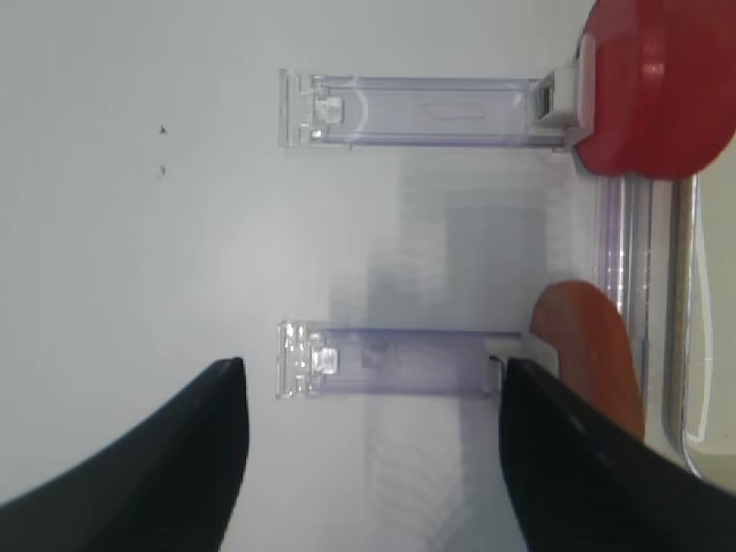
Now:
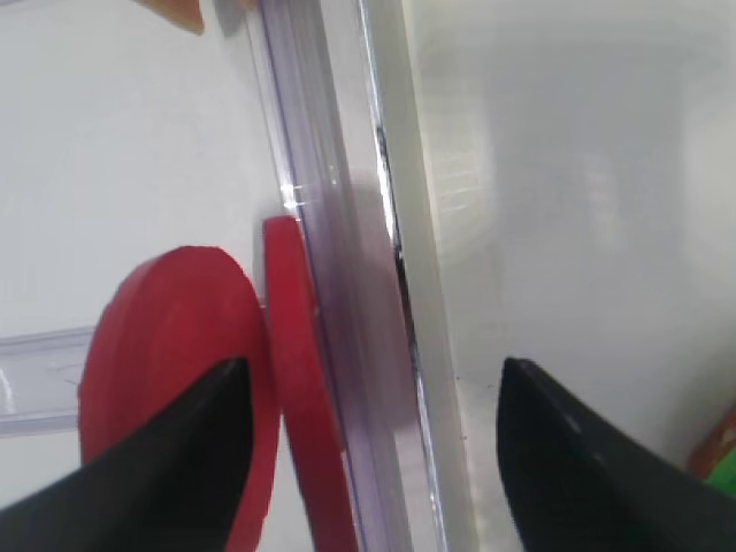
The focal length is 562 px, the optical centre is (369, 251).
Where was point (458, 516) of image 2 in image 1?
[675, 234]
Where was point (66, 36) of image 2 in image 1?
out of view
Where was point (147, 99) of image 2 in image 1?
out of view
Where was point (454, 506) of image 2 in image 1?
[674, 227]
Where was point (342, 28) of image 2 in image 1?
out of view
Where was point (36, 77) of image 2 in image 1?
out of view
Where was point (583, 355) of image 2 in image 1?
out of view
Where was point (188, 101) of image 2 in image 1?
out of view
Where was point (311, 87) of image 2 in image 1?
out of view
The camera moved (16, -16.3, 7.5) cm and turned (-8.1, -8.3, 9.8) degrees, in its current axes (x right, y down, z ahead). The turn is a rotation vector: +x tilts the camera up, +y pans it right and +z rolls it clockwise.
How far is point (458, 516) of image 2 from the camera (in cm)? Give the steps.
Same point in image 1: (675, 234)
Lens distortion: small
Corrected for the turn = (675, 234) rotated by (8.1, 8.3, -9.8) degrees = (783, 82)
Parallax in y = 82 - 516 = -434 px
Pixels from centre = 82 - 251 = -169 px
Depth = (focal length × move down - pixels from centre × move ahead) / parallax = (562 × (-16.3) - (-169) × 7.5) / (-434) = (-9160.6 - (-1267.5)) / (-434) = -7893.1 / (-434) = 18.2 cm
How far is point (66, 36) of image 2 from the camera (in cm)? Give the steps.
Same point in image 1: out of view, so can't triangulate
Depth ≈ 17.5 cm
